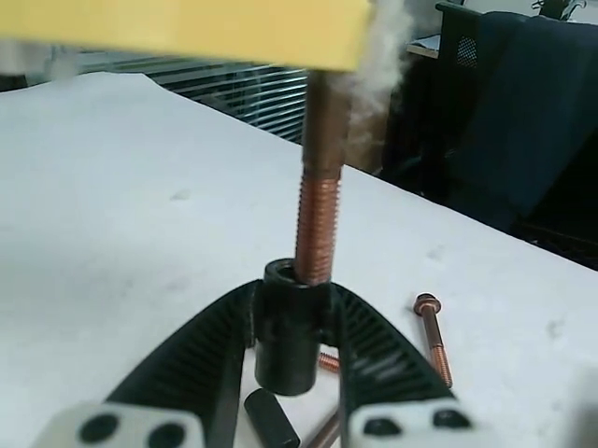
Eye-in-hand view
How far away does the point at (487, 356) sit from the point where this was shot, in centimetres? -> 30.0 centimetres
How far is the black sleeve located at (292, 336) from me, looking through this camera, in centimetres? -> 11.9 centimetres
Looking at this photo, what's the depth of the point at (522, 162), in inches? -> 17.8 inches
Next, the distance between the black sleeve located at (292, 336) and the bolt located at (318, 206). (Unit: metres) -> 0.039 metres
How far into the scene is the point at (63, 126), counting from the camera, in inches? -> 20.6 inches
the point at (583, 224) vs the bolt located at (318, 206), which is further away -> the point at (583, 224)
